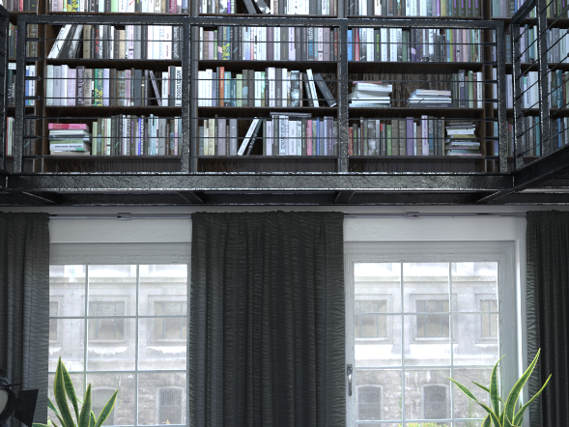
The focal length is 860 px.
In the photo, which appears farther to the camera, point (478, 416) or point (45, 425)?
point (478, 416)

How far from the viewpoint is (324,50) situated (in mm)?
5236

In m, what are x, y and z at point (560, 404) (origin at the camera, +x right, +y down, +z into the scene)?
(1.72, 1.19, 5.23)

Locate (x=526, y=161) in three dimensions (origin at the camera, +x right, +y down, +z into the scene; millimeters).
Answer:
(1543, -329, 5346)

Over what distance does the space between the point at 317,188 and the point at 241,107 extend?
97 cm

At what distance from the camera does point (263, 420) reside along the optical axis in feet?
17.0

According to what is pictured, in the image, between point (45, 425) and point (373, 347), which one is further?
point (373, 347)

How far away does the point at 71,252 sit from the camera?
5.55 meters

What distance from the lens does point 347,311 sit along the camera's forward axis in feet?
18.0

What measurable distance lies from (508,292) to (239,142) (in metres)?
1.99

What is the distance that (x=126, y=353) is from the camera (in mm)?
5514

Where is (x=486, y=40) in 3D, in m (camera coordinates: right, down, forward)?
(1.27, -1.10, 5.31)

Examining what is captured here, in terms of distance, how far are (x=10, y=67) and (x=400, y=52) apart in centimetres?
234

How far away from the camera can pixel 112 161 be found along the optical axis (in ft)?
17.7

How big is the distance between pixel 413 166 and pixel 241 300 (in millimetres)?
1376

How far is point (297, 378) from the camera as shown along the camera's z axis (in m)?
5.25

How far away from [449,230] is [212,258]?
1507mm

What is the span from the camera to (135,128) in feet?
17.1

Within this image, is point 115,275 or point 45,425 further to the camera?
point 115,275

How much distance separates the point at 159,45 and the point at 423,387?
2.71m

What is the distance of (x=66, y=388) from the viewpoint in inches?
210
